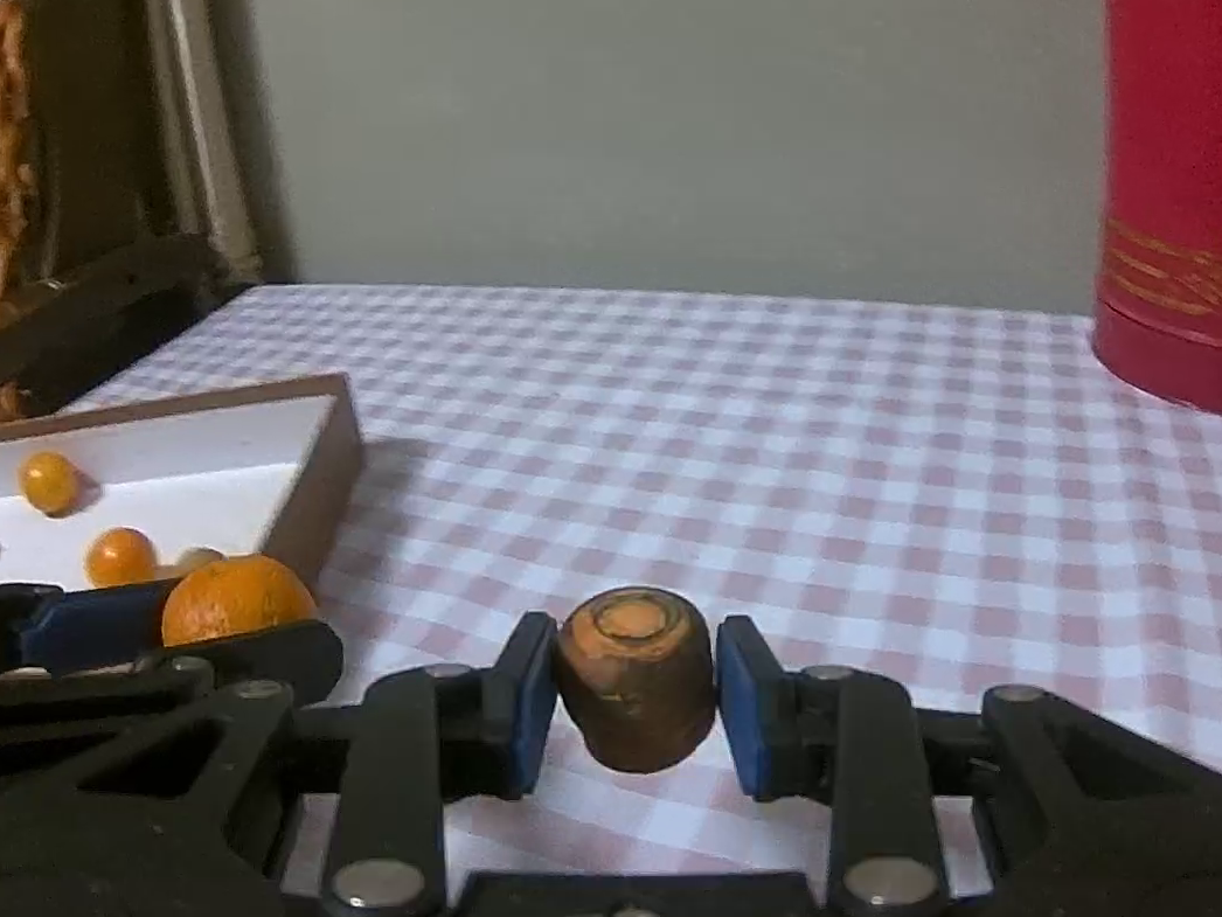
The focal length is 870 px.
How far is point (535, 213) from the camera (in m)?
0.649
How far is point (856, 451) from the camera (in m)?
0.375
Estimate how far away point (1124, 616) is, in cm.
25.6
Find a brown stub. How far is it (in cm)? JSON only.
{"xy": [637, 694], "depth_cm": 13.1}
